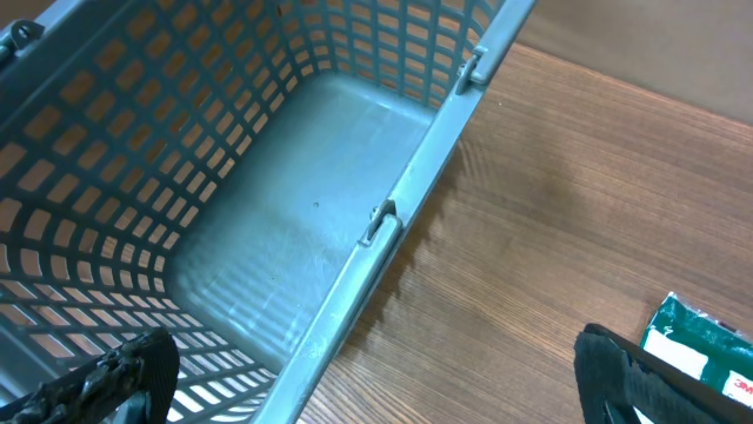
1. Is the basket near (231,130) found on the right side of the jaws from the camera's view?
Nope
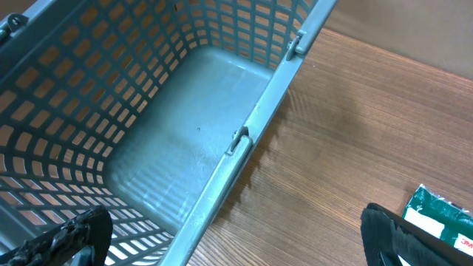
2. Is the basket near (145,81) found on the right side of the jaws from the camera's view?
Nope
